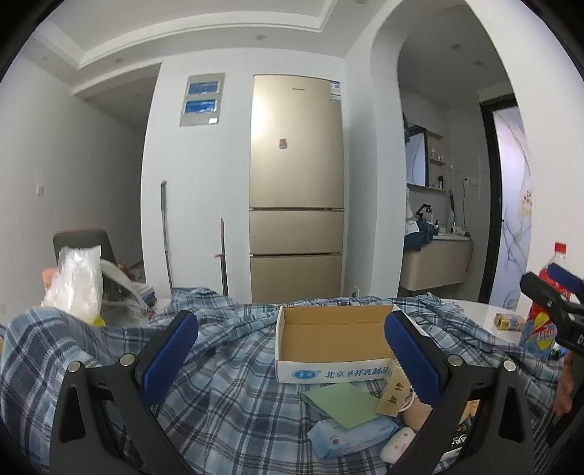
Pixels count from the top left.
Of the spot at 295,95 and the spot at 212,408, the one sitting further away is the spot at 295,95.
From where the picture was taken, the spot at 383,86 is about 1.21 m away.
The spot at 163,156 sits 1.47 m from the camera.
Of the spot at 259,67 and the spot at 323,268, the camera is closer to the spot at 323,268.
The spot at 479,287 has a depth from the camera of 1.54 m.
